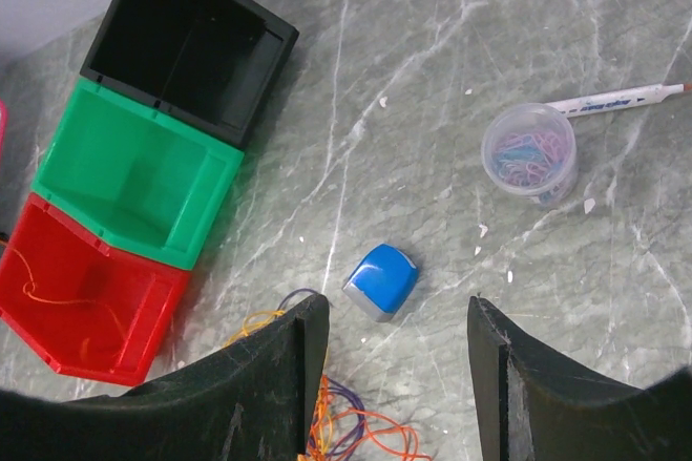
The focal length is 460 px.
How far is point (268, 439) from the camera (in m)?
0.090
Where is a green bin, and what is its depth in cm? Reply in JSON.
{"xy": [135, 173], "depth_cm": 50.0}
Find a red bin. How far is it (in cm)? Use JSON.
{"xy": [86, 298], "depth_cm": 50.4}
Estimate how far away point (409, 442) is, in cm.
34.7
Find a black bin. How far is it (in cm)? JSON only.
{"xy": [191, 55], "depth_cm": 49.5}
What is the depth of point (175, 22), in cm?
48.0
